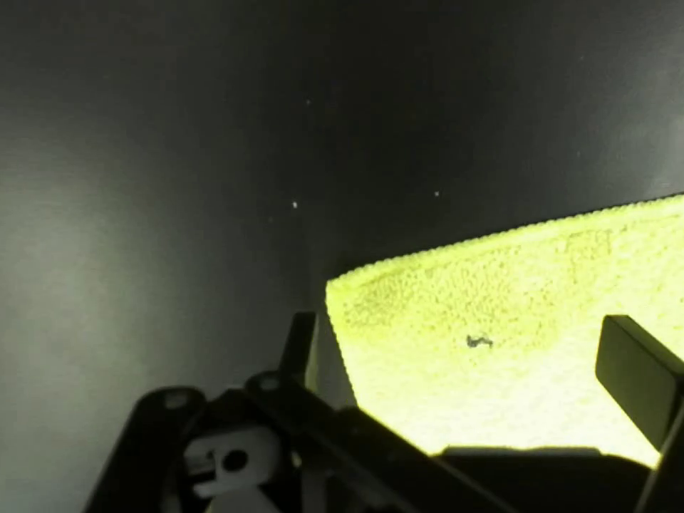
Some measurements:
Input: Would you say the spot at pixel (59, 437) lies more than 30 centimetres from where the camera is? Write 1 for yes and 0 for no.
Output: 0
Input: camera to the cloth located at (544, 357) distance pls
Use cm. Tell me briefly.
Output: The camera is 17.6 centimetres from the cloth located at (544, 357).
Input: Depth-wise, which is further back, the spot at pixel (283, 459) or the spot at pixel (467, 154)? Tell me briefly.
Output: The spot at pixel (467, 154), by depth.
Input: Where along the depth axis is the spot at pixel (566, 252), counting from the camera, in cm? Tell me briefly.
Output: Close to 16.6 centimetres.
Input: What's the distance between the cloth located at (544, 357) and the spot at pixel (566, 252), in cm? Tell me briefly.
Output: Just about 3.7 centimetres.
